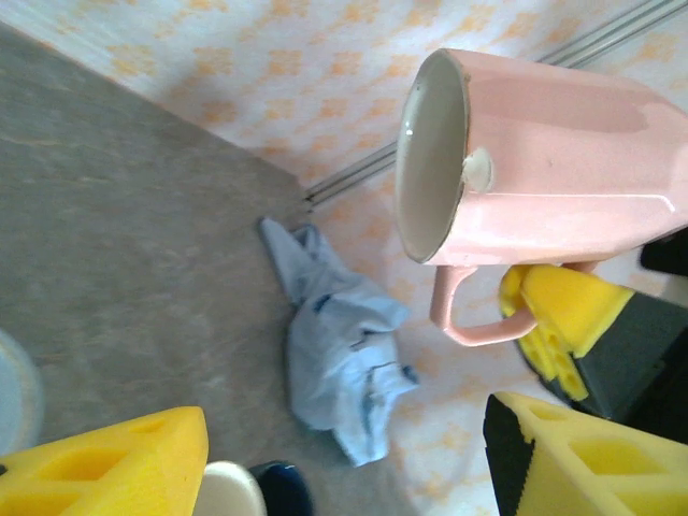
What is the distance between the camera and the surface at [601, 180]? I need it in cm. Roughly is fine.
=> approximately 15 cm
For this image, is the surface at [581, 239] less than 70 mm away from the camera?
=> no
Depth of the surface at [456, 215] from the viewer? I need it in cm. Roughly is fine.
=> approximately 14 cm
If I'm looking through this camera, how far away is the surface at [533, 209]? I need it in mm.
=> approximately 146 mm
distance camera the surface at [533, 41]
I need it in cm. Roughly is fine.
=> approximately 69 cm
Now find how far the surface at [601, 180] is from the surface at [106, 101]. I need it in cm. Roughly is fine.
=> approximately 52 cm
